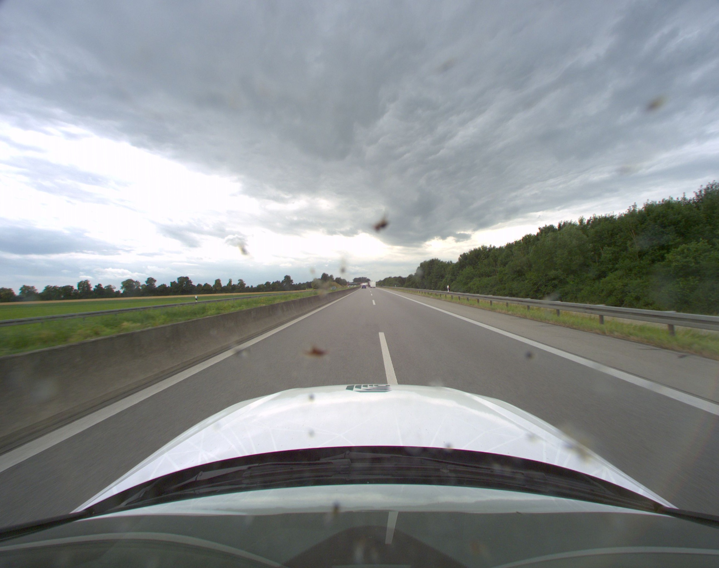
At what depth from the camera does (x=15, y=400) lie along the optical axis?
2.88 m

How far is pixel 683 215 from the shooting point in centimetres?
2740

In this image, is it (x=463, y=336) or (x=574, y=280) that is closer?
(x=463, y=336)

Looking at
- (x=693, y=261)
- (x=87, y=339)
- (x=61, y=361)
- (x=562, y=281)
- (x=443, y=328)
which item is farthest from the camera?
(x=562, y=281)

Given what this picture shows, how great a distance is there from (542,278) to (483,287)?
22.1 metres

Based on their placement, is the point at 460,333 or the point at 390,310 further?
the point at 390,310

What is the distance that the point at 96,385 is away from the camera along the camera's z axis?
3.66 meters

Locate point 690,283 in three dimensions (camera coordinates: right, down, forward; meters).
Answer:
(27.56, 0.07, 22.72)

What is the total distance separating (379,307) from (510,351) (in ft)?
40.5

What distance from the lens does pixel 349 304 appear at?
68.2 feet

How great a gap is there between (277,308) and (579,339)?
10.1 meters

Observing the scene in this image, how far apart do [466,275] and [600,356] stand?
7399cm

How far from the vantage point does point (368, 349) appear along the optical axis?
20.8 feet

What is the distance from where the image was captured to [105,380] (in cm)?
380

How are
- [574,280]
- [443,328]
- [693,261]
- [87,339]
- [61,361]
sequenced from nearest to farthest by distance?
[61,361], [87,339], [443,328], [693,261], [574,280]

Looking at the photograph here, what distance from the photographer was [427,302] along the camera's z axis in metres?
20.9

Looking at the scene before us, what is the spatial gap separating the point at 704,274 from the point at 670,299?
2981 mm

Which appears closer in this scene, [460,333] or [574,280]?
[460,333]

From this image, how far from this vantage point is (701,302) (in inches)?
851

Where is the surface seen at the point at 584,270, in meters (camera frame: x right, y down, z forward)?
(30.29, -1.65, 37.08)

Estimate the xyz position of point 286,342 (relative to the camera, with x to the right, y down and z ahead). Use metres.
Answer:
(-2.09, 1.59, 7.26)

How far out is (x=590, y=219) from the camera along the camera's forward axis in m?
47.7

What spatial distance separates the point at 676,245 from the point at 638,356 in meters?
34.5
